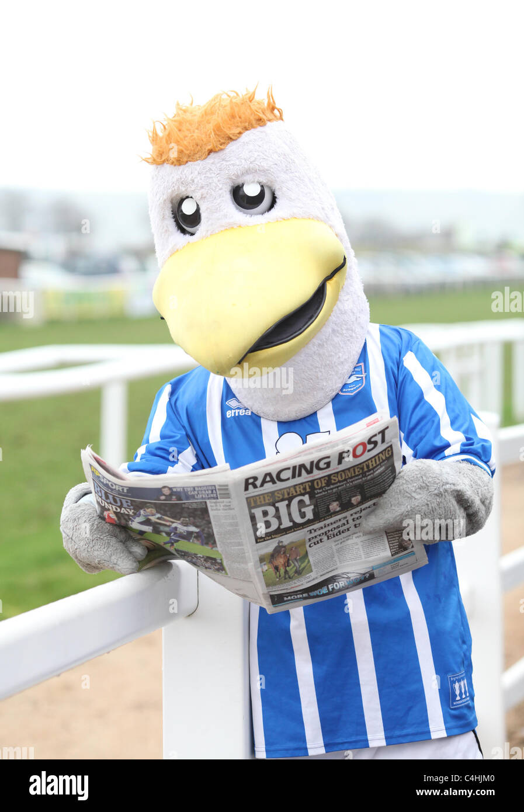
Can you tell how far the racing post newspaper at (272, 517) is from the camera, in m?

1.654

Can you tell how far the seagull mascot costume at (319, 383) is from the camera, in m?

1.961

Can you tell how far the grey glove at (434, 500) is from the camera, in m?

1.758

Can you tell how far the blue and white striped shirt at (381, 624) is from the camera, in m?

1.979

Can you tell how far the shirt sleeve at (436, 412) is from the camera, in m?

1.916

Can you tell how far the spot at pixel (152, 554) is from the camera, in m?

1.830

